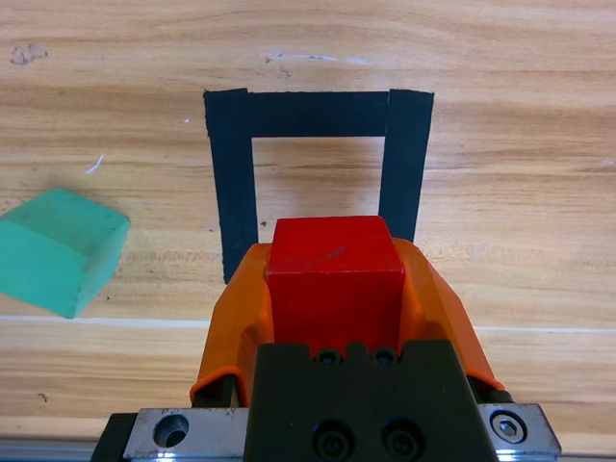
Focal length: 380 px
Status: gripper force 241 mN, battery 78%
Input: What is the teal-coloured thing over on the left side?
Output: A block
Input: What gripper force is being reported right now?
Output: The reported gripper force is 241 mN.
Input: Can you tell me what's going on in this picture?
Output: A gripper with orange fingers is holding a red block over a wooden surface, with a dark tape outline ahead of it and a green block off to the left.
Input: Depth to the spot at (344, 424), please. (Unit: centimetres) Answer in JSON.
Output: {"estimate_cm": 6.5}
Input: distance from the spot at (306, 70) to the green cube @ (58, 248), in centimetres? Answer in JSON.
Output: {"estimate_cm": 13.3}
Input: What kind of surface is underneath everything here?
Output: A wood-grain surface
